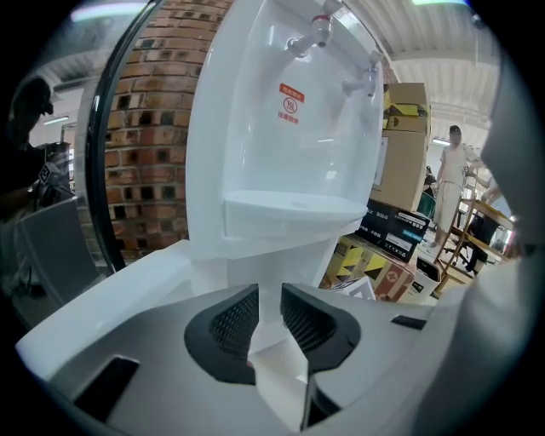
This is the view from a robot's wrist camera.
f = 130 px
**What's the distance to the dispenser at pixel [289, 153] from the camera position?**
5.6 in

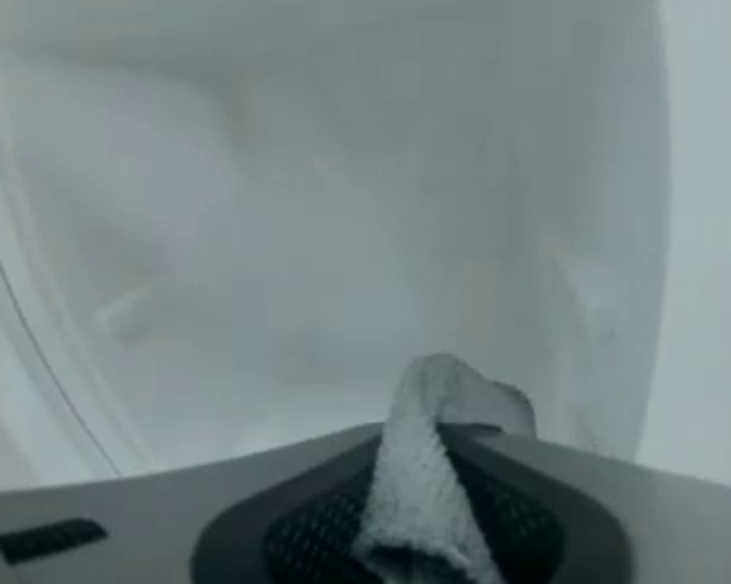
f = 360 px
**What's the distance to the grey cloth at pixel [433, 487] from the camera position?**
3.3 in

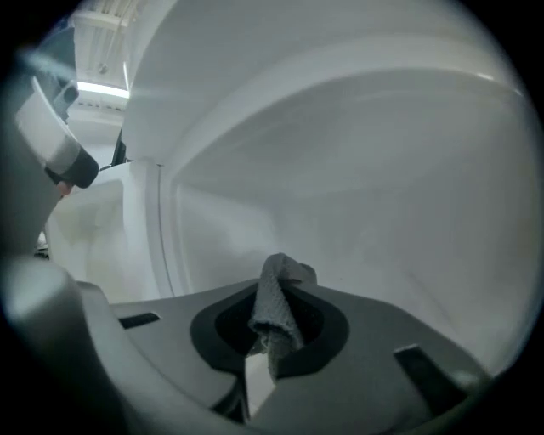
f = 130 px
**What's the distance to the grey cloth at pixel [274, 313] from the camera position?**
2.8 in

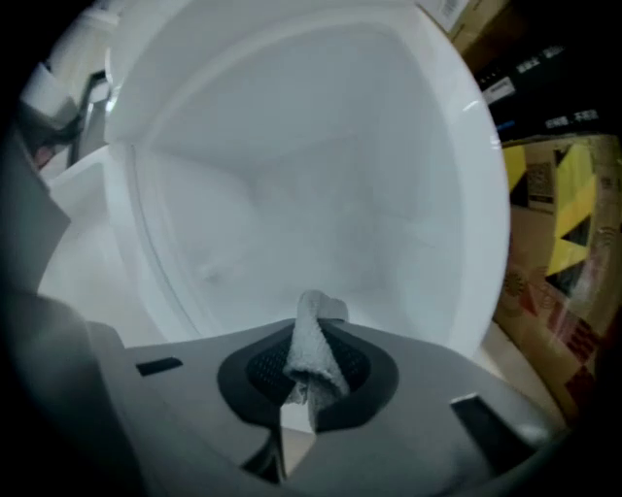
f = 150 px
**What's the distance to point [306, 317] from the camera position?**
3.8 in

